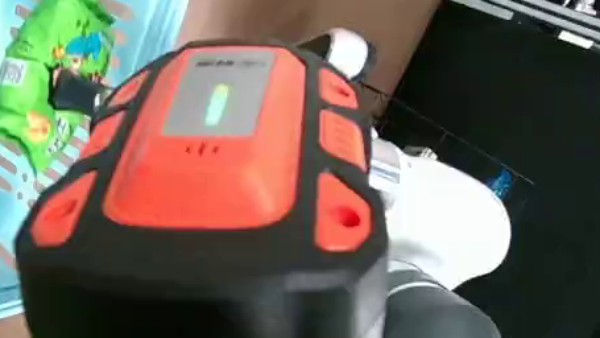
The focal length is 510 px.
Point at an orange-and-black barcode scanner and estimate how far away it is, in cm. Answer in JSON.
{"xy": [203, 267], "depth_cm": 7.1}
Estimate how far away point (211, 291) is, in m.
0.069
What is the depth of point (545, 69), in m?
1.187
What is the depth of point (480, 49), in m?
1.249
